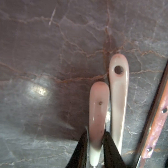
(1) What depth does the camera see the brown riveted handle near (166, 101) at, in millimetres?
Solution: 78 millimetres or so.
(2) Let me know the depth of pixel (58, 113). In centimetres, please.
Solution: About 8.5 centimetres.
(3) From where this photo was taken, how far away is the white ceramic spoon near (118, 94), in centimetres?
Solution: Its depth is about 7.7 centimetres.
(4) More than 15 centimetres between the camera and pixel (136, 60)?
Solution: no
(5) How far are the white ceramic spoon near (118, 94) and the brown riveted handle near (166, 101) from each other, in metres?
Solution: The distance is about 0.047 metres.
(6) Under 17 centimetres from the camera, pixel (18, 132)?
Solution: yes
